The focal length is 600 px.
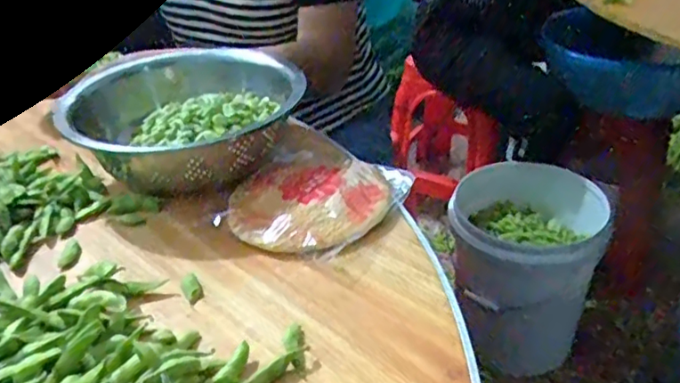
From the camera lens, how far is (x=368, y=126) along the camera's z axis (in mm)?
1054

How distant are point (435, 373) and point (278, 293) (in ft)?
0.453

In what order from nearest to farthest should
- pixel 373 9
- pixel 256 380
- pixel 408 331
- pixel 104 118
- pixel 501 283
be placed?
pixel 256 380, pixel 408 331, pixel 104 118, pixel 501 283, pixel 373 9

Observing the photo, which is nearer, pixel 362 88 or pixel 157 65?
pixel 157 65

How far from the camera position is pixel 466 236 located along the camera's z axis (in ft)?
3.920

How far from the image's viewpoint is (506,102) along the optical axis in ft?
4.998

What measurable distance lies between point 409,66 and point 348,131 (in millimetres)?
708

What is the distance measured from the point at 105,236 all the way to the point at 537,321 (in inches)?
36.68

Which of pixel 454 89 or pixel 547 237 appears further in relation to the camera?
pixel 454 89

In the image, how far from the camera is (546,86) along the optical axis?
4.568 ft

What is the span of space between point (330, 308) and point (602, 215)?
991 millimetres

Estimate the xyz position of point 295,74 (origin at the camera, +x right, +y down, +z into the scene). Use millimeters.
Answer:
(-47, -125, 641)

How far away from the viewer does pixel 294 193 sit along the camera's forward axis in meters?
0.546

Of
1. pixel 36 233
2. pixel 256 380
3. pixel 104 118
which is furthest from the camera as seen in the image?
pixel 104 118

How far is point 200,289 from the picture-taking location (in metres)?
0.476

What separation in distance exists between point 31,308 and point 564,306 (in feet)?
3.251

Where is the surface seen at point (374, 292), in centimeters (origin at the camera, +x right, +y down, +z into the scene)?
(2.7, 7.9, 47.0)

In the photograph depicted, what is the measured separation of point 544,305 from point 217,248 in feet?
2.783

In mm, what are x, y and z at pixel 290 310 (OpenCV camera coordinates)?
(-37, 89, 453)

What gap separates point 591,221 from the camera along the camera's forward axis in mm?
1302

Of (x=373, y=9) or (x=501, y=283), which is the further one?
(x=373, y=9)

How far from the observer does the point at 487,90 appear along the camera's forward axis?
1526mm

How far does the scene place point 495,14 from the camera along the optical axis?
1.352 meters
